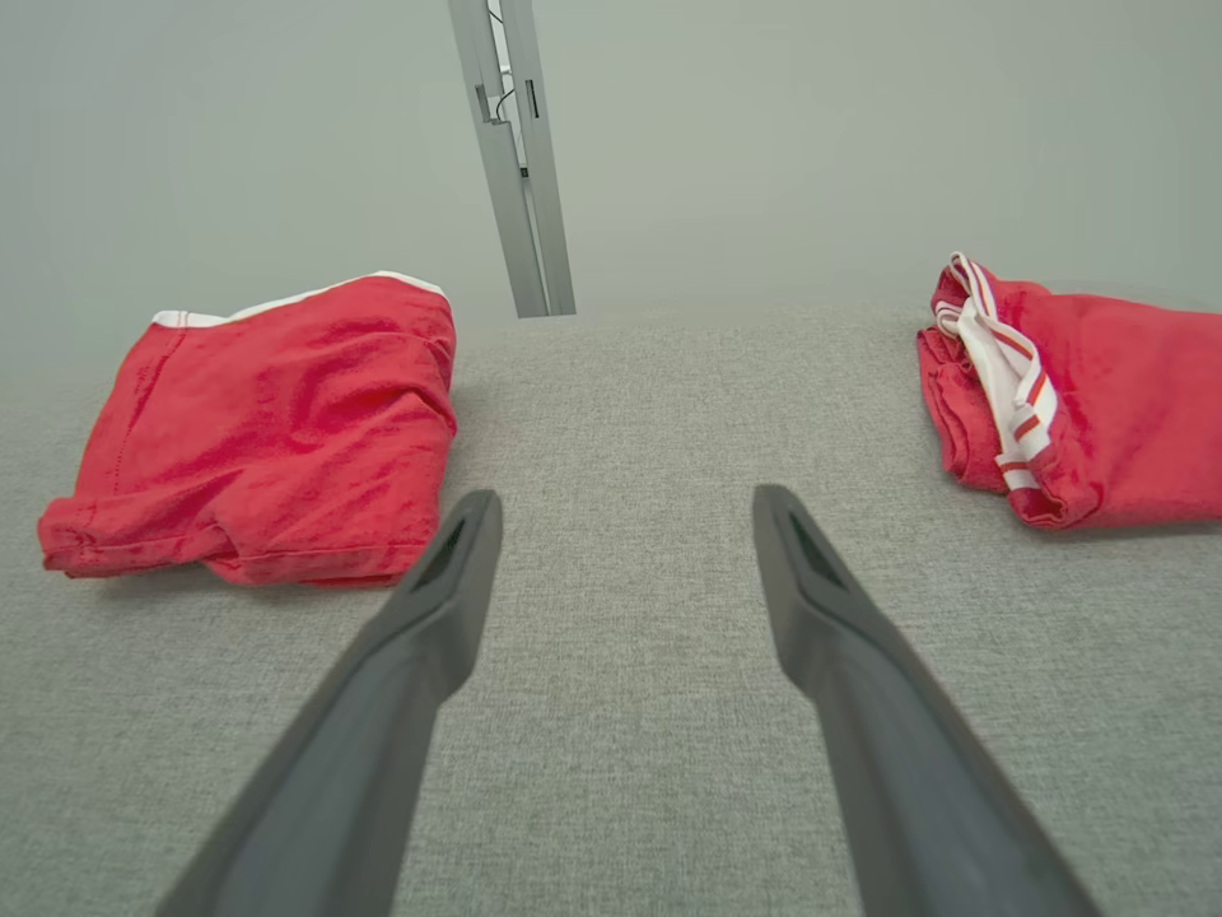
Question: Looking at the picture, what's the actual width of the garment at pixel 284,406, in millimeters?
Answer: around 164 mm

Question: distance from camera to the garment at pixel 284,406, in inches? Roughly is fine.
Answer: around 11 in

